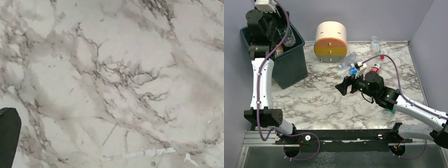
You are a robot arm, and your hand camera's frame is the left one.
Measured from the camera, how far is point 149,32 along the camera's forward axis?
0.454 meters

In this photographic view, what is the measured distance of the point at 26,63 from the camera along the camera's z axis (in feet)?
1.730

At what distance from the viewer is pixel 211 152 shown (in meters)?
0.374

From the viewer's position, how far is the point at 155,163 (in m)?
0.397

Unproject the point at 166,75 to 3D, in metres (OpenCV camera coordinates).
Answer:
(0.065, -0.010, 0.425)

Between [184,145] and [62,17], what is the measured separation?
0.850ft

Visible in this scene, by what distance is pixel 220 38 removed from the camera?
410 millimetres

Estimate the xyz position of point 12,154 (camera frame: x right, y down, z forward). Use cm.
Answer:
(-3.8, 2.7, 14.4)

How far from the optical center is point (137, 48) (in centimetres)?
45.5

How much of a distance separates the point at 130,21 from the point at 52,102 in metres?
0.147

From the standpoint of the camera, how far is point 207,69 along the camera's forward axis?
405mm

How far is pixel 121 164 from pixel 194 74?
0.427ft

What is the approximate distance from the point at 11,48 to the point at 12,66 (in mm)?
31

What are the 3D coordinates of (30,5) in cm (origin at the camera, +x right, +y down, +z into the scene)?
(-12.2, -12.0, 56.3)

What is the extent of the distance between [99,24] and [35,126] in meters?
0.157

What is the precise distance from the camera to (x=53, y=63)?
50.6 centimetres

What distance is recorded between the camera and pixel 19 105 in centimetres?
50.7
